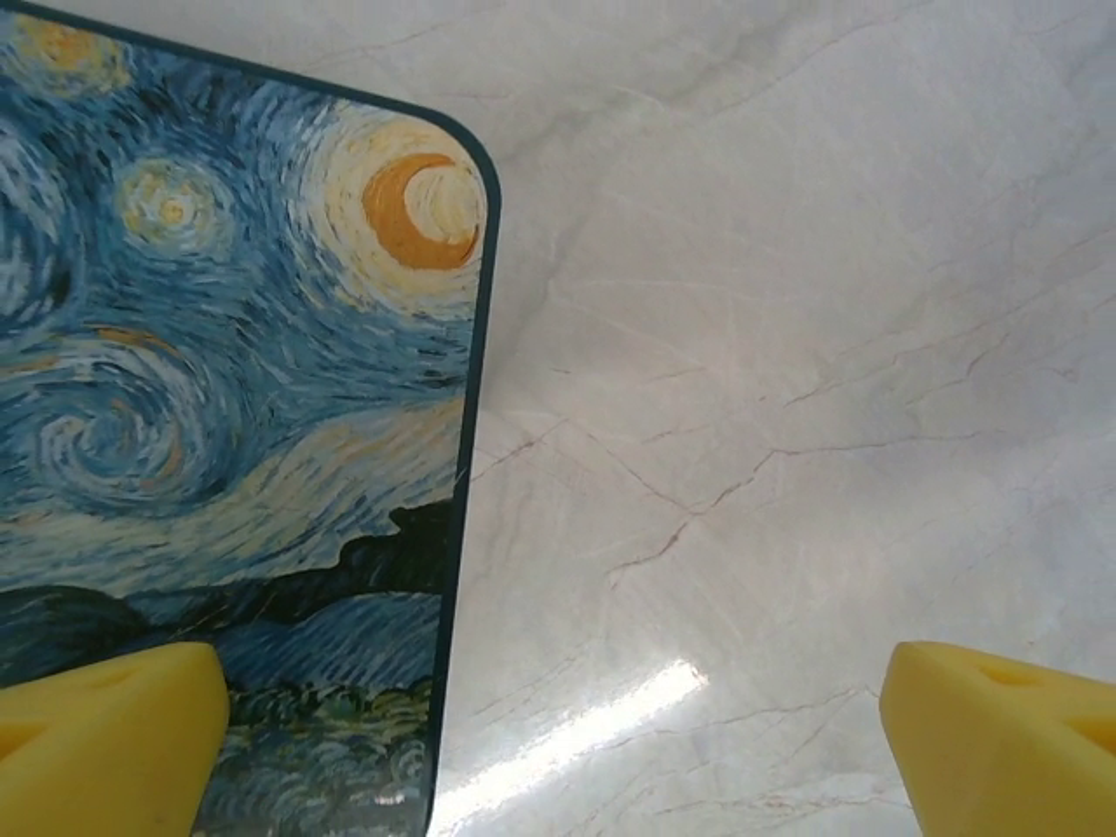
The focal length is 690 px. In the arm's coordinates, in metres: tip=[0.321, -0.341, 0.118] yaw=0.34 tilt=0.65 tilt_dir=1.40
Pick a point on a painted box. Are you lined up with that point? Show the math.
Painted box: at (210, 349)
Going straight down, the gripper lands at: (425, 586)
Offset right in the picture ≈ -0.047 m
Offset up in the picture ≈ 0.046 m
Picture right, in the arm's axes = (cos(yaw), sin(yaw)) = (cos(0.34), sin(0.34)) = (0.943, 0.333)
Picture up, in the arm's axes = (-sin(yaw), cos(yaw)) = (-0.333, 0.943)
Move = offset right * picture right + offset up * picture up = -0.047 * (0.943, 0.333) + 0.046 * (-0.333, 0.943) = (-0.060, 0.028) m
Goal = tip + move = (0.321, -0.341) + (-0.060, 0.028) = (0.261, -0.313) m
Distance to move = sqrt((-0.060)^2 + 0.028^2) = 0.066 m
Lined up (within 0.02 m)? 0.066 >= 0.02, so no
